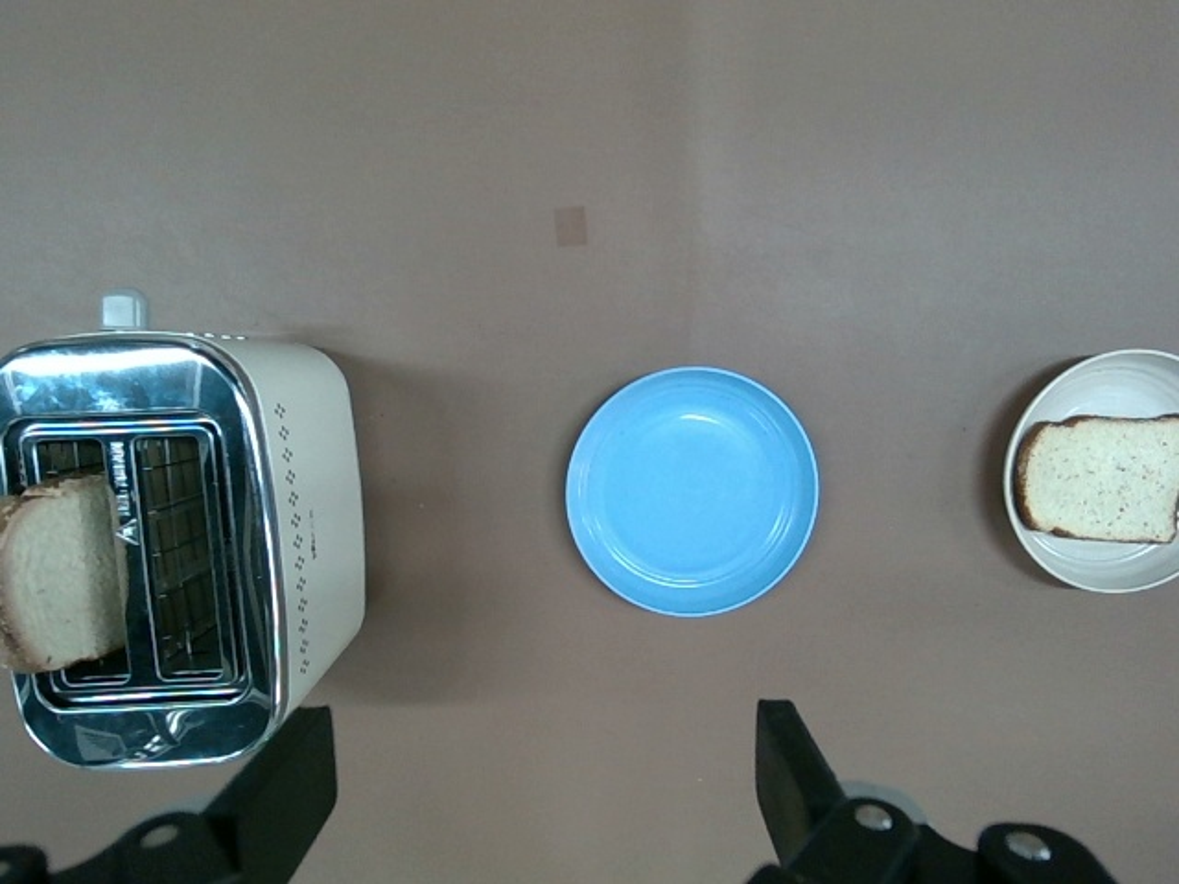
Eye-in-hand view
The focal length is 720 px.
Suppose the picture is shown in a mirror. Does the toaster then appear on the right?
yes
If the toaster were knocked straight sideways toward the closer of the photo's left and right edges, which edge would it head for, left or right?
left
